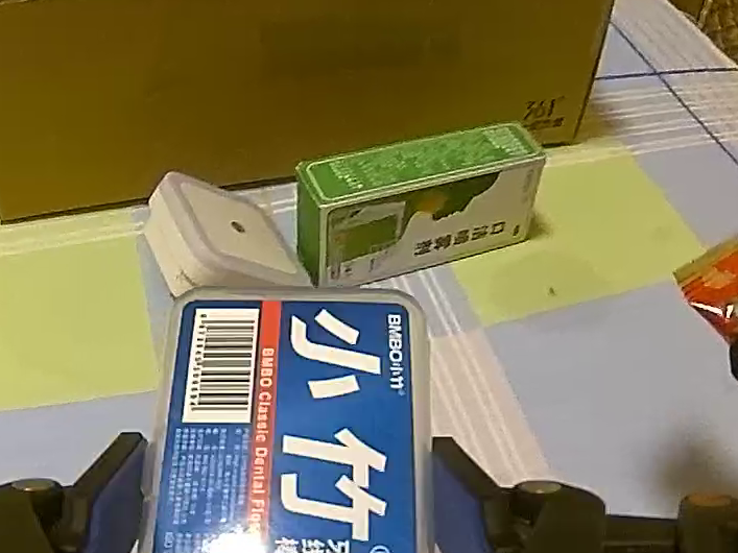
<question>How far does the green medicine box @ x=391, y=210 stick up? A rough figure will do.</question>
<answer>55 mm.</answer>
